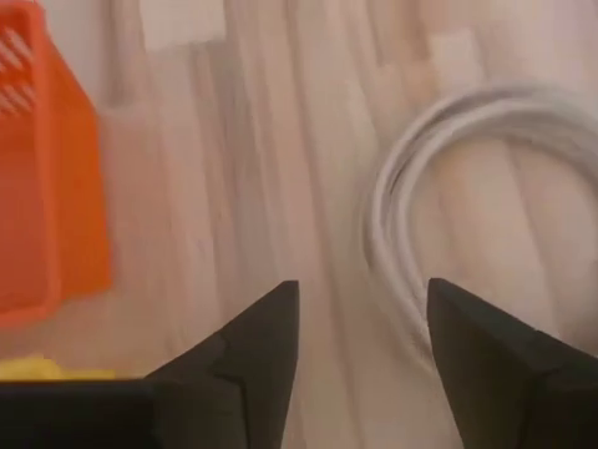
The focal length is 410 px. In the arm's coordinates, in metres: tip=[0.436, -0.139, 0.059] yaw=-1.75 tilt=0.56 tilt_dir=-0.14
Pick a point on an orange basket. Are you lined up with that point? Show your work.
Orange basket: pixel (21, 241)
Spot straight below the gripper: (357, 302)
Offset right in the image ≈ -0.151 m
Offset up in the image ≈ 0.025 m
Image right, in the arm's axes = (cos(yaw), sin(yaw)) = (cos(-1.75), sin(-1.75)) = (-0.178, -0.984)
Image up, in the arm's axes = (-sin(yaw), cos(yaw)) = (0.984, -0.178)
Move = offset right × image right + offset up × image up = -0.151 × (-0.178, -0.984) + 0.025 × (0.984, -0.178) = (0.051, 0.144) m
Target = tip + move = (0.436, -0.139) + (0.051, 0.144) = (0.487, 0.005) m
Distance to move = √(0.051² + 0.144²) = 0.153 m
Lined up (within 0.02 m)? 0.153 ≥ 0.02, so no
